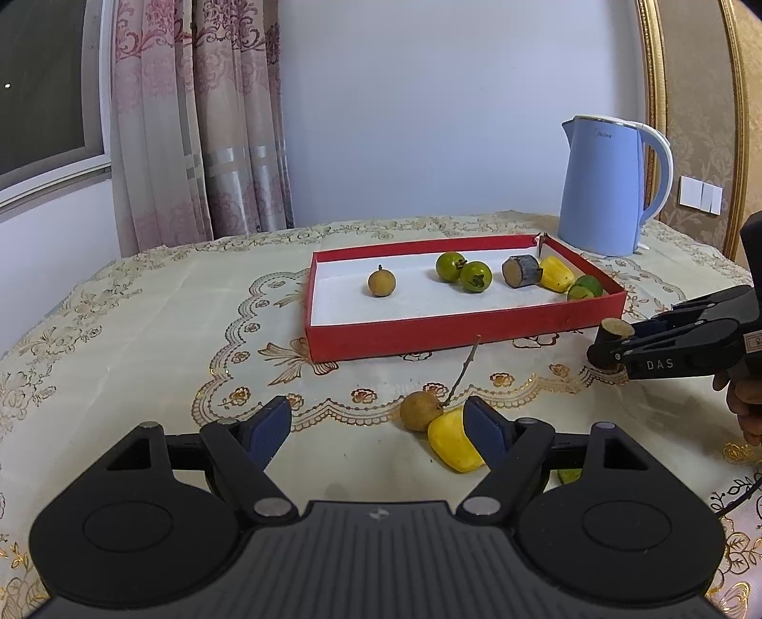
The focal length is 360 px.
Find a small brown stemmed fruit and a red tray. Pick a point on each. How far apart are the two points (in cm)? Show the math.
Small brown stemmed fruit: at (422, 407), depth ≈ 21.3 cm
Red tray: at (345, 327), depth ≈ 27.4 cm
Offset in the image plane ≈ 7.0 cm
Depth offset = 27.4 - 21.3 = 6.1 cm
Straight-line distance = sqrt(offset in the image plane^2 + depth offset^2) = sqrt(7.0^2 + 6.1^2) = 9.3 cm
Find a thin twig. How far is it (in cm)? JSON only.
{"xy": [477, 342], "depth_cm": 29.3}
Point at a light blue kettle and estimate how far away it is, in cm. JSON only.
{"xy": [604, 214], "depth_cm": 48.0}
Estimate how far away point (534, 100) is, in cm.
91.8
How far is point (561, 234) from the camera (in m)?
0.564
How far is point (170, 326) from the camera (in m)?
0.356
